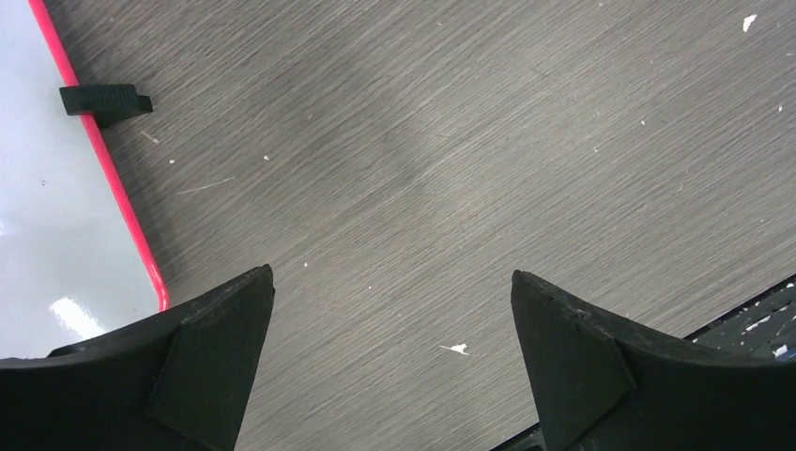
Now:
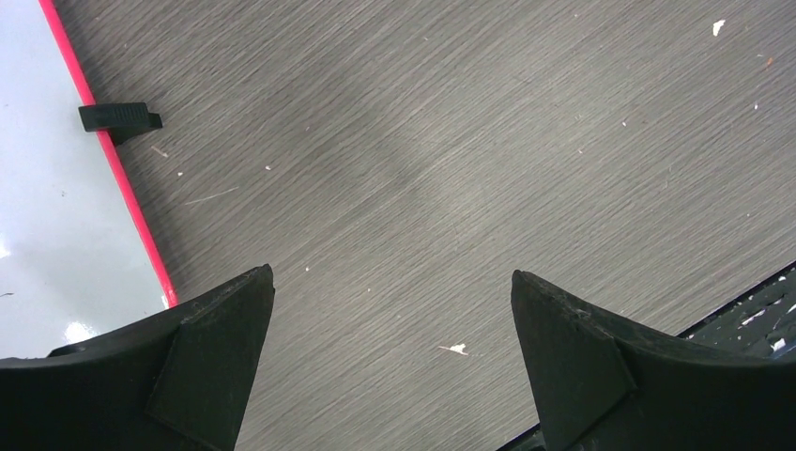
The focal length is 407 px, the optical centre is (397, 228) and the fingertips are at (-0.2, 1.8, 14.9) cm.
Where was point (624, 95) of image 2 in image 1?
[645, 92]
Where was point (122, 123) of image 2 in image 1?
[108, 107]
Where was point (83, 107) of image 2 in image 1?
[64, 88]
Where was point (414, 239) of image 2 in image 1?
[418, 236]
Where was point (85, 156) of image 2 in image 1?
[68, 142]
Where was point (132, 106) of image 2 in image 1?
[119, 88]
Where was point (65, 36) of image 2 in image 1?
[43, 7]
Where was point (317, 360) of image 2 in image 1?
[314, 357]
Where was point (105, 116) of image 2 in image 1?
[89, 99]
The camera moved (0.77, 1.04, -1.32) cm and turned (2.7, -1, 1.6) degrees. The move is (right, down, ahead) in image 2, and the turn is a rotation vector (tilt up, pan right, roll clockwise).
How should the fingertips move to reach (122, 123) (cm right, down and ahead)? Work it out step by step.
Match in image 1: (108, 107)
Lens distortion: small
Corrected for the turn = (108, 107) rotated by (-2.7, 1, -1.6) degrees = (119, 137)
Disparity in y = 137 - 123 = 14 px
Pixels from centre = 137 - 228 = -91 px
Depth = (focal length × move down - pixels from centre × move ahead) / disparity = (407 × 1.04 - (-91) × (-1.32)) / 14 = (423.28 - 120.12) / 14 = 303.16 / 14 = 21.7 cm
Right of the camera ≈ -14.9 cm
Down from the camera ≈ -5.6 cm
From the fingertips = (right, down, depth) - fingertips = (-14.9, -5.6, 21.7) - (-0.2, 1.8, 14.9) = (-14.7, -7.4, 6.8) cm
Between the fingers? no
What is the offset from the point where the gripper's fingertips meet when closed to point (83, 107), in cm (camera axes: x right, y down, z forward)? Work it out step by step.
Match in image 1: (64, 88)
Lens distortion: small
Corrected for the turn = (64, 88) rotated by (-2.7, 1, -1.6) degrees = (77, 120)
Disparity in y = 120 - 107 = 13 px
Pixels from centre = 120 - 228 = -108 px
Depth = (focal length × move down - pixels from centre × move ahead) / disparity = (407 × 1.04 - (-108) × (-1.32)) / 13 = (423.28 - 142.56) / 13 = 280.72 / 13 = 21.6 cm
Right of the camera ≈ -17.0 cm
Down from the camera ≈ -6.5 cm
From the fingertips = (right, down, depth) - fingertips = (-17.0, -6.5, 21.6) - (-0.2, 1.8, 14.9) = (-16.8, -8.3, 6.7) cm
Between the fingers? no
